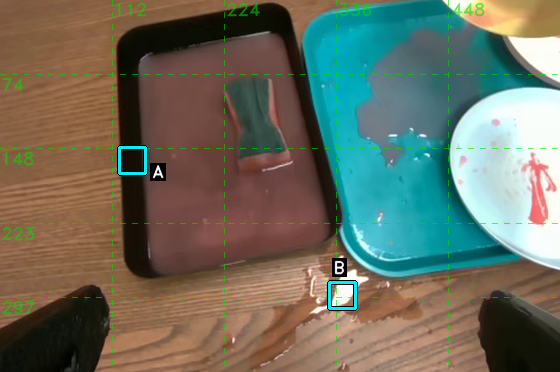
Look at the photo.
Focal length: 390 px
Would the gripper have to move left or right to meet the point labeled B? Right.
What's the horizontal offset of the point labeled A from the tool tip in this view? 15.8 cm to the left.
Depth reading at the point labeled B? Roughly 34.0 cm.
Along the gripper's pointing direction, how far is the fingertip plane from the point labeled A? Roughly 27.3 cm.
